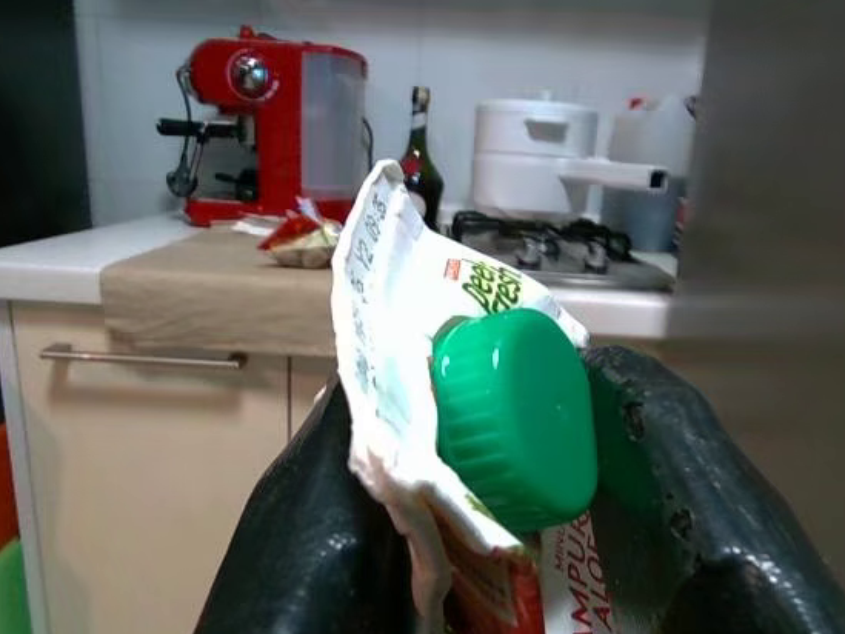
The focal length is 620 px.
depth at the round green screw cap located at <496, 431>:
7.0 centimetres
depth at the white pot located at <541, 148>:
88.2 centimetres
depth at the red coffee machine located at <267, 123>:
89.9 centimetres
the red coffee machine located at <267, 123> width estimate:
33.0 centimetres
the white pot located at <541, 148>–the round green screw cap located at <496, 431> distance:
85.3 centimetres
